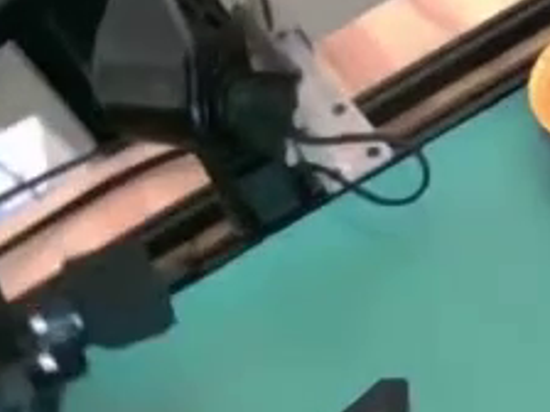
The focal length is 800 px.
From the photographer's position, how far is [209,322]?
539 millimetres

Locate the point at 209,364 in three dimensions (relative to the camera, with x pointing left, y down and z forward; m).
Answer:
(0.039, 0.101, 0.517)

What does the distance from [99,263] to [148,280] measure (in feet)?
0.07

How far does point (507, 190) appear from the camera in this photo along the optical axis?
1.650 ft

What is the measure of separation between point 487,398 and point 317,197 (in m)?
0.20

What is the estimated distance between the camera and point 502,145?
528 mm

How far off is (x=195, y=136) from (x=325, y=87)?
0.17 metres

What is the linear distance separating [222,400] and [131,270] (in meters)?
0.16

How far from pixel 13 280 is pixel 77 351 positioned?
0.28 metres

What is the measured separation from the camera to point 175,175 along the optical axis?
0.62 meters

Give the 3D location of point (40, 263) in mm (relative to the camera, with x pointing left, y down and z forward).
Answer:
(165, 43, 616)

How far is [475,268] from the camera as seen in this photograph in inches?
18.67

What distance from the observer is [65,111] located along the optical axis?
29.73 inches

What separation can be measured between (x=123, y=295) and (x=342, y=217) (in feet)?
0.73

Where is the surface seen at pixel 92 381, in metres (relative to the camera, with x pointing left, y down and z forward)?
(0.117, 0.117, 0.548)

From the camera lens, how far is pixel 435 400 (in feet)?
1.41

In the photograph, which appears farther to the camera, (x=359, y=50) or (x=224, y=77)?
(x=359, y=50)

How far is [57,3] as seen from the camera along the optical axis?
2.832ft

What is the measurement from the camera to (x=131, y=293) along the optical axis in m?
0.36

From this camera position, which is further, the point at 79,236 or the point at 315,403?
the point at 79,236
